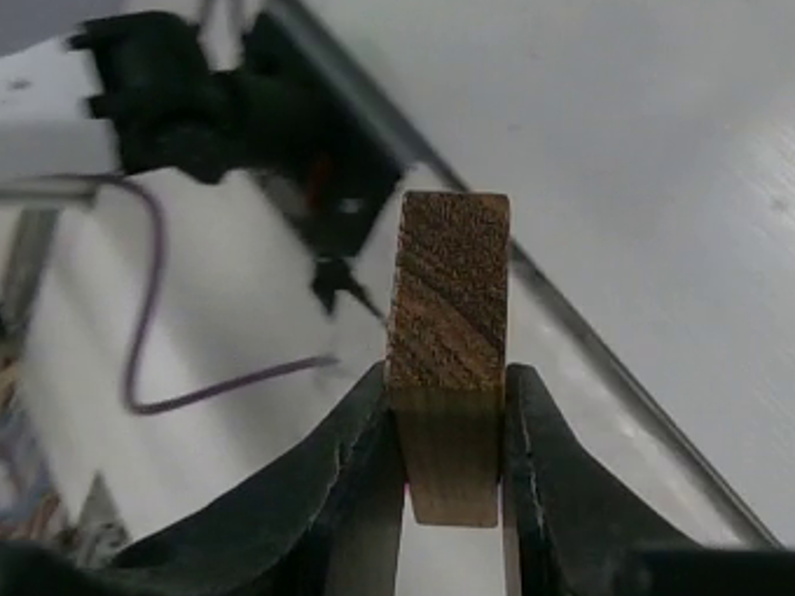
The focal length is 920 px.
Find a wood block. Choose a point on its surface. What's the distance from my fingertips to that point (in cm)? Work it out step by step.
Where the fingertips would meet: pixel (455, 378), depth ≈ 14.9 cm
Wood block: pixel (447, 328), depth ≈ 12.0 cm
Forward = object depth - fingertip depth = 12.0 - 14.9 = -2.9 cm
Right of the fingertips ≈ 0.0 cm
Down from the fingertips ≈ -1.0 cm
Distance = sqrt(forward^2 + right^2 + down^2) = sqrt((-2.9)^2 + 0.0^2 + (-1.0)^2) = 3.1 cm
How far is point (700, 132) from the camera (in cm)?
41.0
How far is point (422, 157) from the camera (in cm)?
54.2
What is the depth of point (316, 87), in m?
0.597
